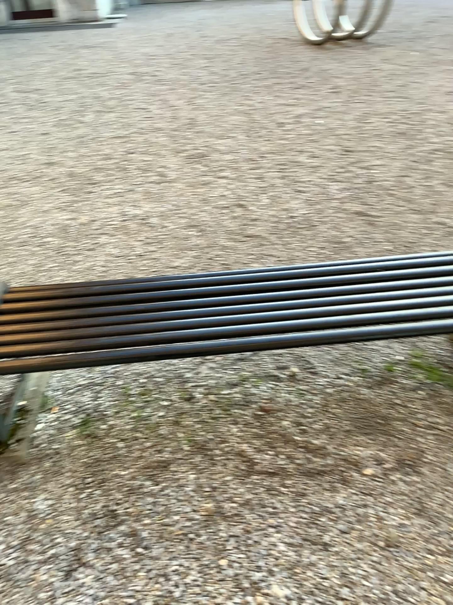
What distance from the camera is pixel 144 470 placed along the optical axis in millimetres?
1822

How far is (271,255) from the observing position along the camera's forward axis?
10.2 ft

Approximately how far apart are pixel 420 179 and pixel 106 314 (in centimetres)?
316

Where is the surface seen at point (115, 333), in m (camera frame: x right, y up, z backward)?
(-0.38, -0.13, -1.74)

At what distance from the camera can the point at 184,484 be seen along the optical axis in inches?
69.3

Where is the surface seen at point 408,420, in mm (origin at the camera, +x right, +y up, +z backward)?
(723, -492, -1973)

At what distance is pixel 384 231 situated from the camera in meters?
3.33

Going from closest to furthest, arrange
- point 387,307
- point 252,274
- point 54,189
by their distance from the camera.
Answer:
point 387,307 → point 252,274 → point 54,189

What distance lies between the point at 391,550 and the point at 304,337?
701 mm

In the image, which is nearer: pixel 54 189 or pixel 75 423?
pixel 75 423

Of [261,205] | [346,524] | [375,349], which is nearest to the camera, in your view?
[346,524]

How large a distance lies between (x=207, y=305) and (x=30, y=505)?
3.06ft

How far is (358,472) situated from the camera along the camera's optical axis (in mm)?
1778

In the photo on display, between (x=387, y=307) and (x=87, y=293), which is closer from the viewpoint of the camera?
(x=387, y=307)

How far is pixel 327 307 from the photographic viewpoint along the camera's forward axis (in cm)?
182

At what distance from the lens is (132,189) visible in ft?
13.5

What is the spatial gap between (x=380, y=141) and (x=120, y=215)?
8.91ft

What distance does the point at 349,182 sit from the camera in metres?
4.07

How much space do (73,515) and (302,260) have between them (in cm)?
196

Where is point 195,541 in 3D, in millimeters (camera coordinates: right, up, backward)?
(-94, -778, -1585)

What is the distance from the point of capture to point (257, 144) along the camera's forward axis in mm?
4934

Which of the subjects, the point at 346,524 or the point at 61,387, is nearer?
the point at 346,524

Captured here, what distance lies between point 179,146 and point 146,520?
398 cm
